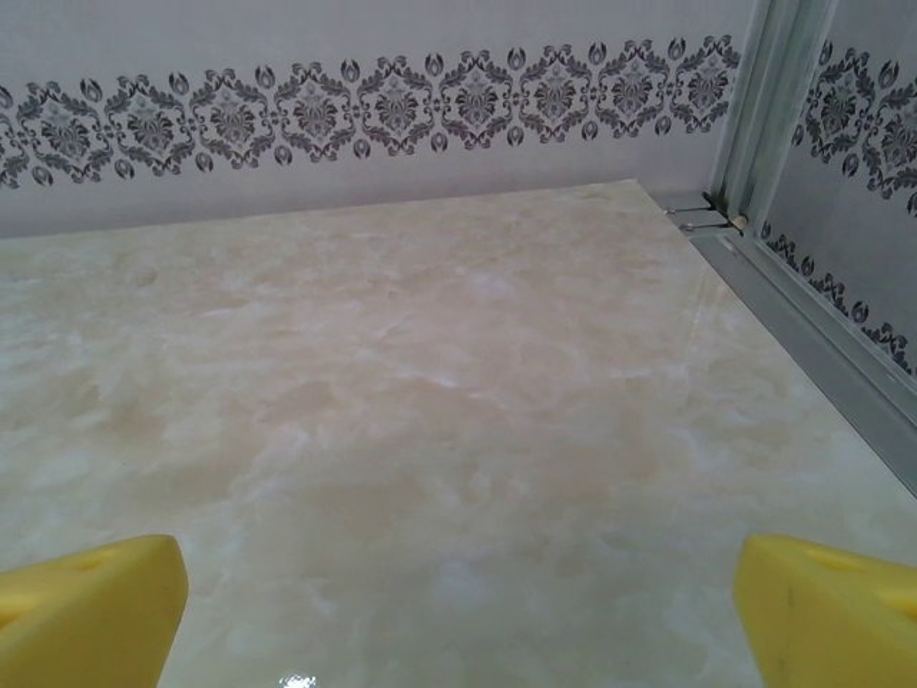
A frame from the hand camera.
Aiming the tool tip at the aluminium post at (767, 101) without moving forward requires 0.22 m to the right and 0.06 m up.
The approach-axis offset between the TCP and the metal rail at (817, 330) is 0.24 m.
The approach-axis offset between the TCP and the aluminium post at (767, 101) is 0.37 m.
Seen from the wrist camera, the metal rail at (817, 330) is offset from the fingertips by 0.22 m to the right.
